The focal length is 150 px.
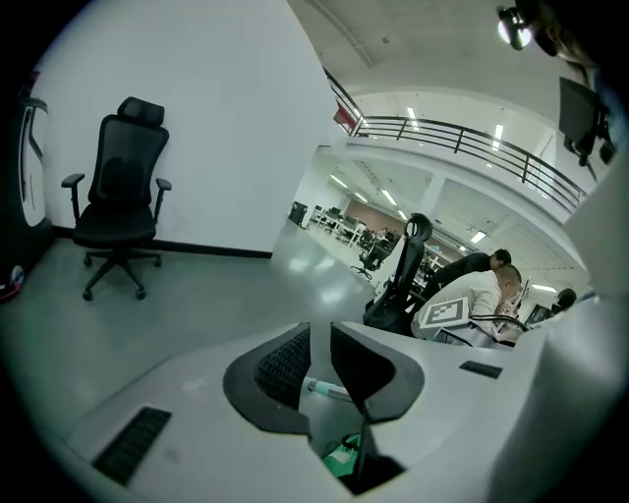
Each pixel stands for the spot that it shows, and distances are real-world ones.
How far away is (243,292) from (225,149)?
48.30 inches

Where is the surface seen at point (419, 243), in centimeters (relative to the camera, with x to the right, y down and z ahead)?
(52.9, -4.2, 67.4)

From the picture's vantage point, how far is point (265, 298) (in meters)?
1.26

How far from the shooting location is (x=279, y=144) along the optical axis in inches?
48.43

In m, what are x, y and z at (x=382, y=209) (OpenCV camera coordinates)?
(2.517, -1.578, 5.237)

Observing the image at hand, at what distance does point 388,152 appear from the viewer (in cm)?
257.3

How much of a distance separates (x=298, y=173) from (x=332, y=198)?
438.6 cm

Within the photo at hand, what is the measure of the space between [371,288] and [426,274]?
105.4cm

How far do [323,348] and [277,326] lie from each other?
40.0 centimetres

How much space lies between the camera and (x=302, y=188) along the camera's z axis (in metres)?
4.32

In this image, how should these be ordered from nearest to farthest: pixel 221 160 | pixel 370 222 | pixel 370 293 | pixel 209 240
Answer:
1. pixel 221 160
2. pixel 209 240
3. pixel 370 293
4. pixel 370 222

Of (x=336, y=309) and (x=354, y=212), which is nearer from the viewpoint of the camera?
(x=336, y=309)

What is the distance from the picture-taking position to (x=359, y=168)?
3910 mm

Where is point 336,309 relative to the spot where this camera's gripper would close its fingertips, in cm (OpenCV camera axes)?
(22.4, 61.8, 150.8)

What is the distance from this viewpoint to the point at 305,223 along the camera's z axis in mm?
4996

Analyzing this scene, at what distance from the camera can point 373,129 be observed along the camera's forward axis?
282.9 centimetres

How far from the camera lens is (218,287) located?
107.5cm

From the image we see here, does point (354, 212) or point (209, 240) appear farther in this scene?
point (354, 212)

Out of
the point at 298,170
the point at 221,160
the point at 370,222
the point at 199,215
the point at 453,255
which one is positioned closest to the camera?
the point at 221,160

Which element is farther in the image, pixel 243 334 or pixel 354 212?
pixel 354 212

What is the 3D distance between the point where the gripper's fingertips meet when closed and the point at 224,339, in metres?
0.97

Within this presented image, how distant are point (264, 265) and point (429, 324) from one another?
1.76 m

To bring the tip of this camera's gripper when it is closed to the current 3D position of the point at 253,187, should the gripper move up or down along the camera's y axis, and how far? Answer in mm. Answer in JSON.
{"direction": "up", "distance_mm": 679}

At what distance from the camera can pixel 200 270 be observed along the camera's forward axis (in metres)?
1.10

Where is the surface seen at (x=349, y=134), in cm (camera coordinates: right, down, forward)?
(84.6, -300.7, 317.2)

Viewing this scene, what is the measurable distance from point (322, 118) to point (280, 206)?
3.630 ft

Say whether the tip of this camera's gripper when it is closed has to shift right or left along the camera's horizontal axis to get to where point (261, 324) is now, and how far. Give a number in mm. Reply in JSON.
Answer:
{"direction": "left", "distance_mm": 405}
